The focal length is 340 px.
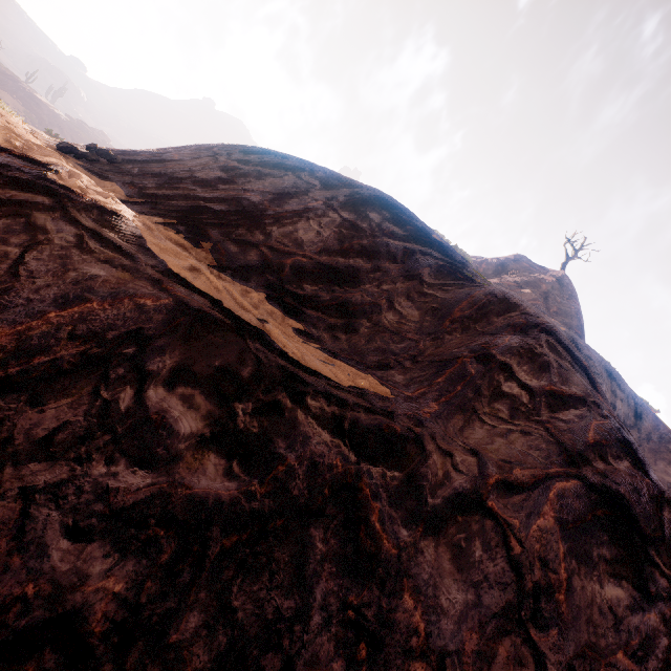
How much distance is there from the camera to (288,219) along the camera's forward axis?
13.8 feet

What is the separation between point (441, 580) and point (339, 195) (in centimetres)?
490

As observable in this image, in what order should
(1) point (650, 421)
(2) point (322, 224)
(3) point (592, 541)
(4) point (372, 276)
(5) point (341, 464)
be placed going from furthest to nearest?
(1) point (650, 421) → (2) point (322, 224) → (4) point (372, 276) → (3) point (592, 541) → (5) point (341, 464)

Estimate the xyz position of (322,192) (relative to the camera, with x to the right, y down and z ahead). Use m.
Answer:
(-0.20, -2.18, 5.11)

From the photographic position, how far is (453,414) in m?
2.32

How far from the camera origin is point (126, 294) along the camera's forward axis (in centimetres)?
151

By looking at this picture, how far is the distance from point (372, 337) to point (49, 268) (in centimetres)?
241

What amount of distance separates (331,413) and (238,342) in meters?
0.59

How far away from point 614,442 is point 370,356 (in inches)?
71.0

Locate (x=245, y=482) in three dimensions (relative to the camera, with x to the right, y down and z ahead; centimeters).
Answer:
(-36, 60, 136)

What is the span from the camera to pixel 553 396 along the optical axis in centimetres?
252

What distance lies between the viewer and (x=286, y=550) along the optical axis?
51.3 inches

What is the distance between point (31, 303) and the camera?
133cm

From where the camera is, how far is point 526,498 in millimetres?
1729

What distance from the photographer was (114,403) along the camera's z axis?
1.29 metres

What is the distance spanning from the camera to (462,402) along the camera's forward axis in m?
2.46

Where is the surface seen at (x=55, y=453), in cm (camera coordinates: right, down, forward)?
(-98, 41, 117)

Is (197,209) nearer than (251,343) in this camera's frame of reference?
No

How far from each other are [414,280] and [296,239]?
1.52 meters

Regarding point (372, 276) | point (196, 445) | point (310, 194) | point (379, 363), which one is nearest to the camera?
point (196, 445)

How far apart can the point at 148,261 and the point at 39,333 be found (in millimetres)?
602

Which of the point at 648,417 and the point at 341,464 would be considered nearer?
the point at 341,464
